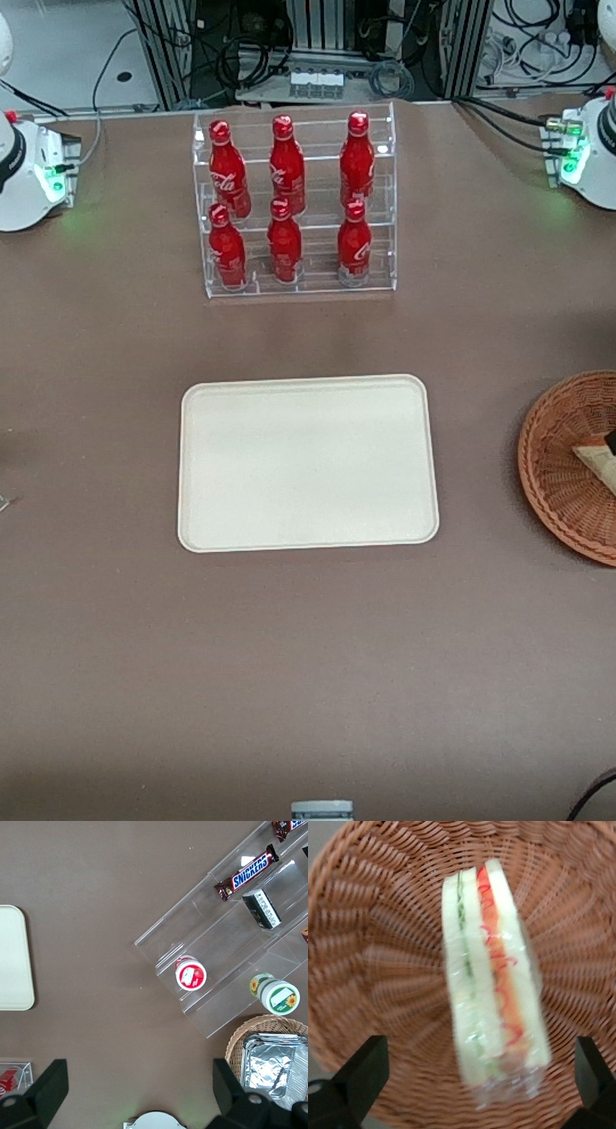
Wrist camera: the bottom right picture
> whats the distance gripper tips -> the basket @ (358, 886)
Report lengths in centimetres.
16.3 centimetres
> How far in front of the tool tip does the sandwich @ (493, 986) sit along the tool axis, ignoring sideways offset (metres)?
0.019 metres
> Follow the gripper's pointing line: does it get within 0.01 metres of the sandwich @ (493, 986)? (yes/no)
no
